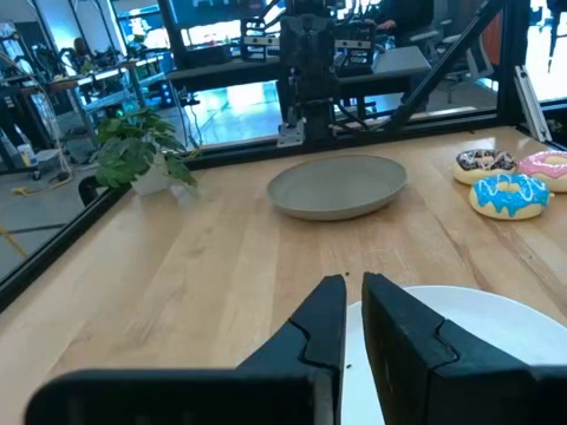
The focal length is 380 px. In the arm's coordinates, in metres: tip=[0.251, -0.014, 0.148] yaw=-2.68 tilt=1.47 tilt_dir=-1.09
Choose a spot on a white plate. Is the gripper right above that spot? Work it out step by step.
White plate: pixel (488, 319)
Spot straight below the gripper: below the picture
Gap right in the picture ≈ 0.100 m
Gap up in the picture ≈ 0.132 m
Picture right, in the arm's axes = (cos(yaw), sin(yaw)) = (cos(-2.68), sin(-2.68)) = (-0.895, -0.445)
Picture up, in the arm's axes = (-sin(yaw), cos(yaw)) = (0.445, -0.895)
Move = gap right × picture right + gap up × picture up = 0.100 × (-0.895, -0.445) + 0.132 × (0.445, -0.895) = (-0.031, -0.163) m
Goal = tip + move = (0.251, -0.014) + (-0.031, -0.163) = (0.220, -0.177) m
Distance to move = √((-0.031)² + (-0.163)²) = 0.166 m
Lined up (within 0.02 m)? 0.166 ≥ 0.02, so no
